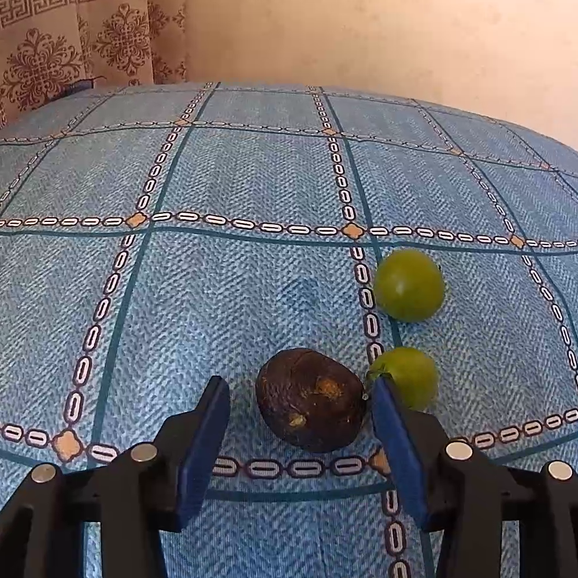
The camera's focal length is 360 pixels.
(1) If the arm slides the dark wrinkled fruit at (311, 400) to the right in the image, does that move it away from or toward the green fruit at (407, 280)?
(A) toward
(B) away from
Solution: A
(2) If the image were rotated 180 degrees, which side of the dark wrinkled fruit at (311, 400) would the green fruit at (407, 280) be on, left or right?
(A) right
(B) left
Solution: B
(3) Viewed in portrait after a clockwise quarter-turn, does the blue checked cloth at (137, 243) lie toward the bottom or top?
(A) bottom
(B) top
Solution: B
